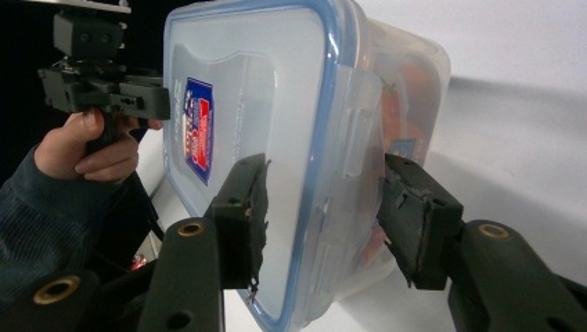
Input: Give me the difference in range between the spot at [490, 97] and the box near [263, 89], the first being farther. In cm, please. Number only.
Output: 5.1
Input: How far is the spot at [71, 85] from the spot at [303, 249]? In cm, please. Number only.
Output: 22.2
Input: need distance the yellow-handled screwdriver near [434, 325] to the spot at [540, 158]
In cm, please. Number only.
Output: Not in frame
